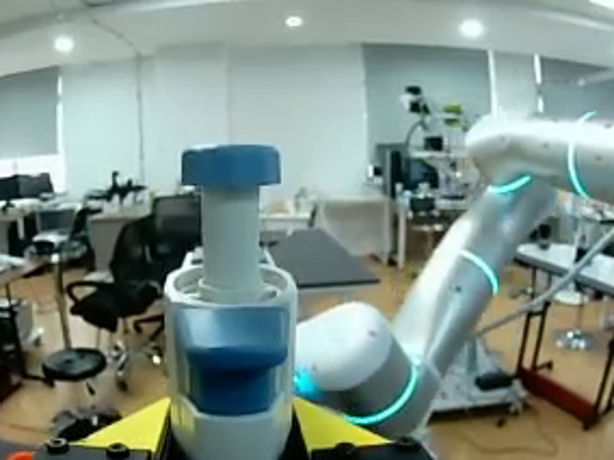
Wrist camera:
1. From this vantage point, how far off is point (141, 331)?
304.2 cm
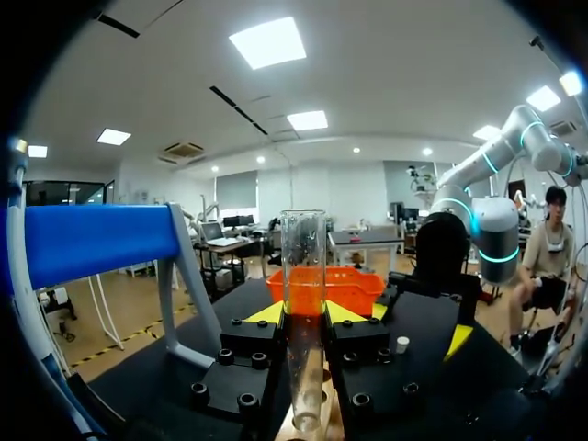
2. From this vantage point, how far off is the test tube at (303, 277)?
8.3 cm
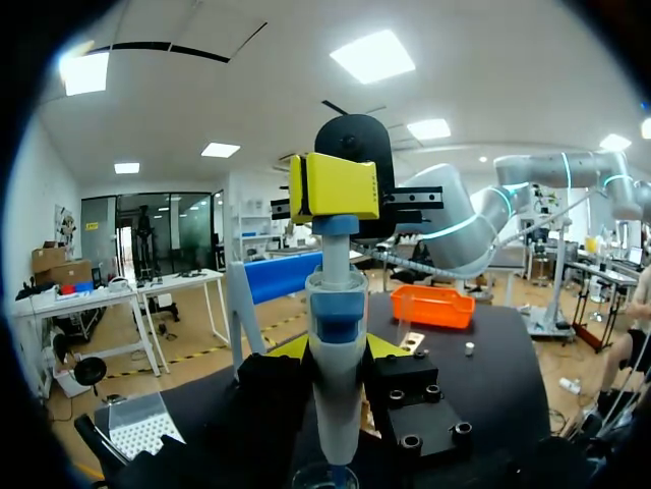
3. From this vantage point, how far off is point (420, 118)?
244.7 cm
